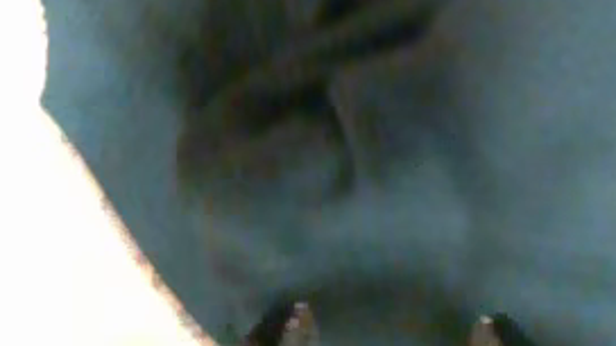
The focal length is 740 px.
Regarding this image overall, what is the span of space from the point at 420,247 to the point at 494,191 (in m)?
0.02

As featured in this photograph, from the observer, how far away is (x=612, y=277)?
5.78 inches

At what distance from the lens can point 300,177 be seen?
0.15 m

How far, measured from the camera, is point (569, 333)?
152 millimetres

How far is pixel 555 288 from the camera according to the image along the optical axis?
0.15 m

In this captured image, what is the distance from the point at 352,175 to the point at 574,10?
55 mm

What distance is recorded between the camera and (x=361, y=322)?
15.9cm

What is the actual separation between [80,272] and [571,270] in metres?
0.11

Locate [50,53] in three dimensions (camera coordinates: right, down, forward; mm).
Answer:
(-55, -26, 165)

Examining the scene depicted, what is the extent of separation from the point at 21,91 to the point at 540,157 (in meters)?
0.11

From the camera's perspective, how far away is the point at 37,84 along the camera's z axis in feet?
0.56

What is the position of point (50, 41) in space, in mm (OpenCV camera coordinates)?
(-55, -29, 164)

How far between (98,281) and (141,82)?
5.5 centimetres

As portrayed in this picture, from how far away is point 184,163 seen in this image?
0.16m

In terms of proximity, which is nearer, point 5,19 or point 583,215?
point 583,215

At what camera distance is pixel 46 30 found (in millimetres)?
164

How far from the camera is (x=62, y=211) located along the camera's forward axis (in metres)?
0.18

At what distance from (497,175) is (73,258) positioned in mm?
103

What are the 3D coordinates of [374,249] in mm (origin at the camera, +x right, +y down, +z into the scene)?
(14, 16, 155)
